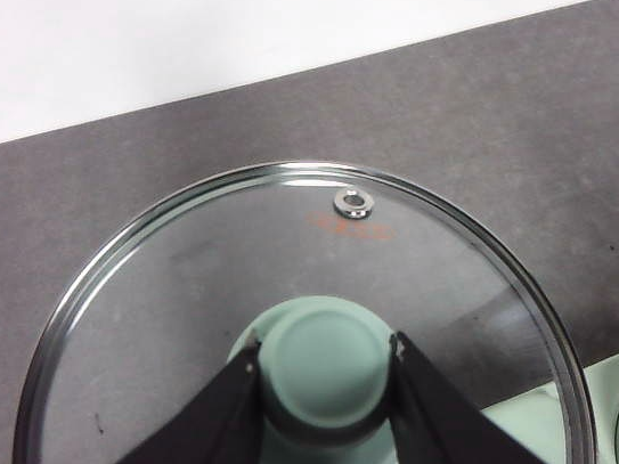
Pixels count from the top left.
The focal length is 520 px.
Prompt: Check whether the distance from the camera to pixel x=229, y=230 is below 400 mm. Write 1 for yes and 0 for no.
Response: 1

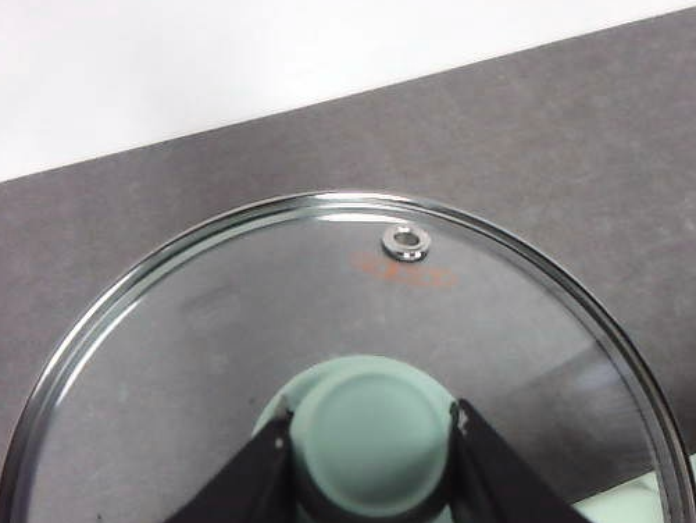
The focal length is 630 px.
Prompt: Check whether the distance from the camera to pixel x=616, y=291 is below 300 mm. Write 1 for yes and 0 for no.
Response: 0

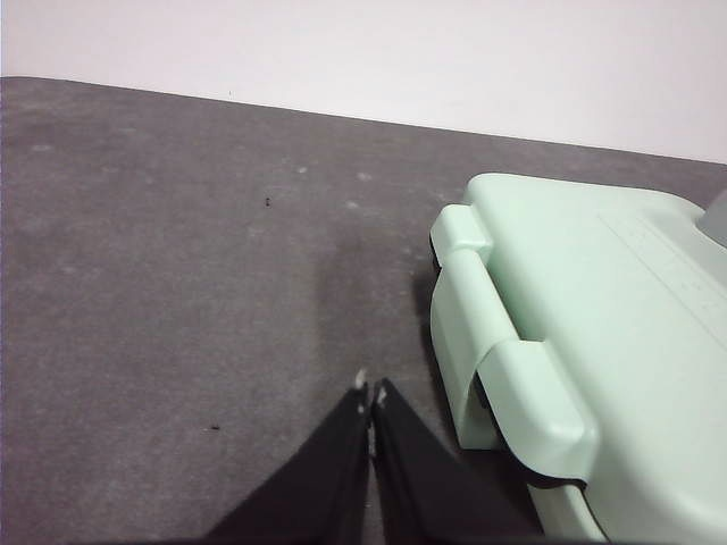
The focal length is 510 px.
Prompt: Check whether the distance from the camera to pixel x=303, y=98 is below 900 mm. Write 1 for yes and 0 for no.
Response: 1

